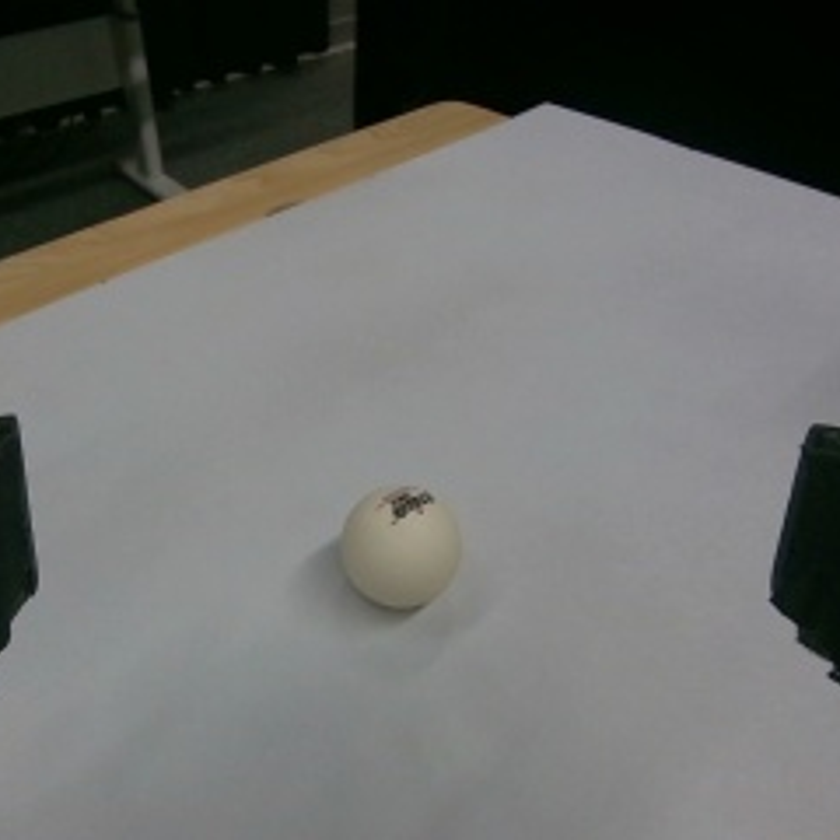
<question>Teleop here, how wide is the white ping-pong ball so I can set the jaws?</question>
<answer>approx. 3.8 cm</answer>
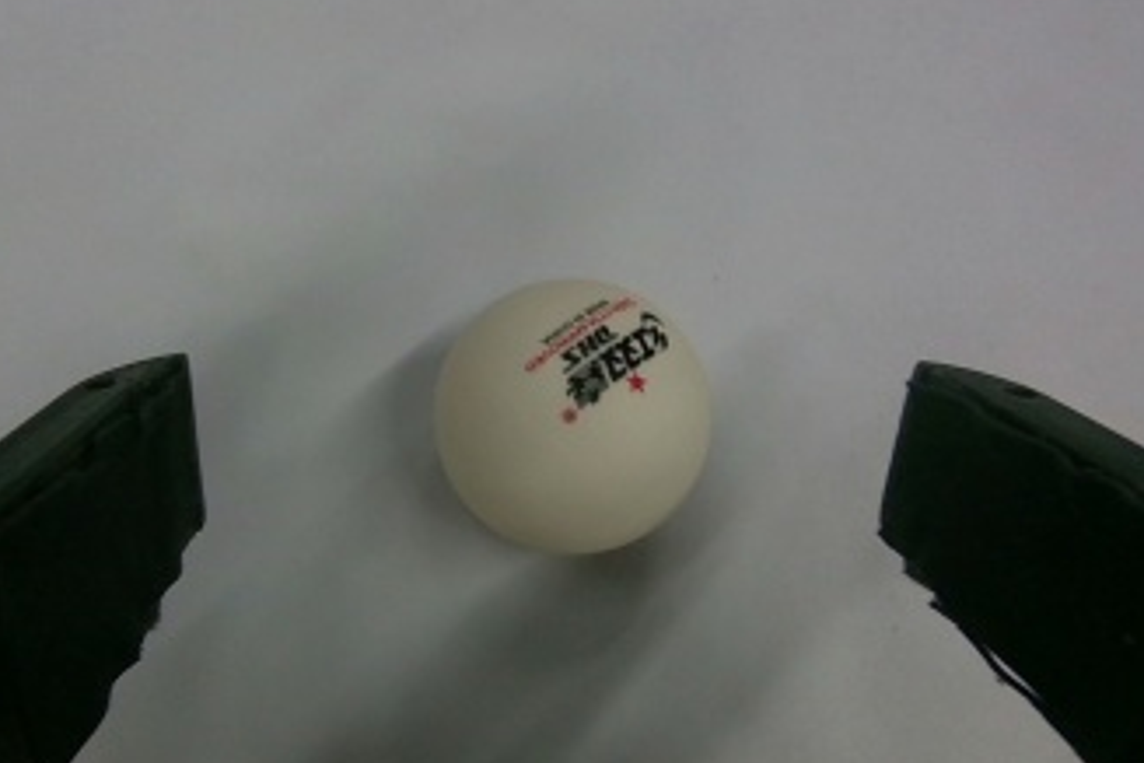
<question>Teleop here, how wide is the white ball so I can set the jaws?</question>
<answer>approx. 3.7 cm</answer>
